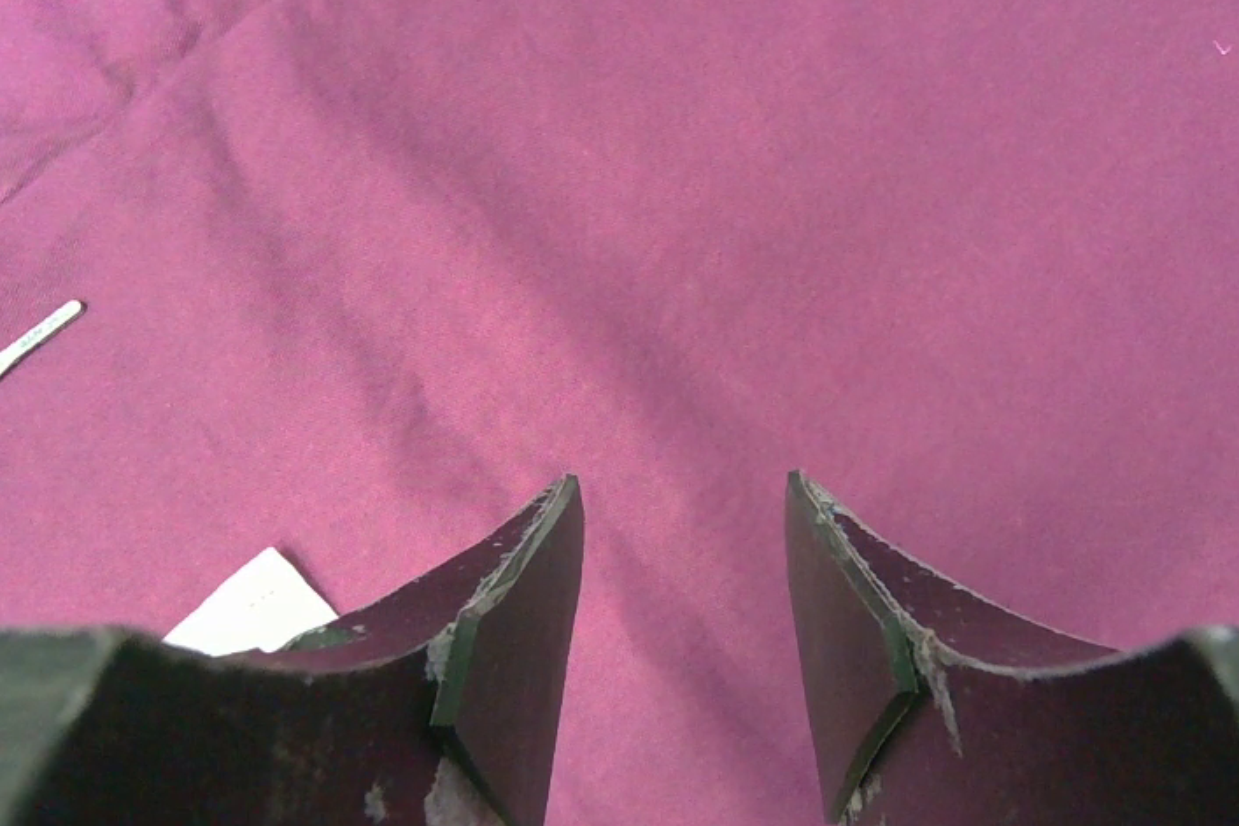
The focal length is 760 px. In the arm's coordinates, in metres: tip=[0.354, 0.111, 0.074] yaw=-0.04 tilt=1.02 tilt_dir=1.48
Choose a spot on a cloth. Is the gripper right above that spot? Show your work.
Cloth: at (969, 248)
Spot straight below the gripper: (665, 498)
Offset right in the picture ≈ 0.090 m
Offset up in the picture ≈ 0.075 m
Picture right, in the arm's axes = (cos(yaw), sin(yaw)) = (cos(-0.04), sin(-0.04)) = (0.999, -0.040)
Picture up, in the arm's axes = (-sin(yaw), cos(yaw)) = (0.040, 0.999)
Move = offset right × picture right + offset up × picture up = 0.090 × (0.999, -0.040) + 0.075 × (0.040, 0.999) = (0.093, 0.071) m
New position = tip + move = (0.354, 0.111) + (0.093, 0.071) = (0.447, 0.182) m
Length of the move = √(0.093² + 0.071²) = 0.117 m
Lined up (within 0.02 m)? 0.117 ≥ 0.02, so no
